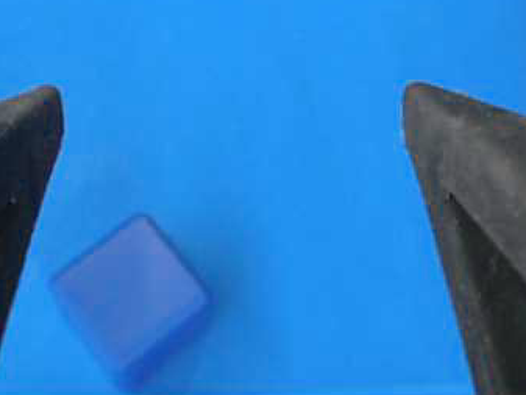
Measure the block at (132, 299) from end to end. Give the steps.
Physical size ≈ 4.7 cm
Edge pixels: (92, 246), (173, 353)
Apparent size = √((173 − 92)² + (353 − 246)²) = 134 px
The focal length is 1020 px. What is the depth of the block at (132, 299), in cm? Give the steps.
Distance from the camera = focal length × physical size / apparent size = 1020 × 4.7 / 134 = 35.8 cm
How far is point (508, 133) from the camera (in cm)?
12.2
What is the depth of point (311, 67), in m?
0.409
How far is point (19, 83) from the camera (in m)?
0.401
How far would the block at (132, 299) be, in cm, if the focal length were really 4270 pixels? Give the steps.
Distance from the camera = focal length × physical size / apparent size = 4270 × 4.7 / 134 = 149.8 cm
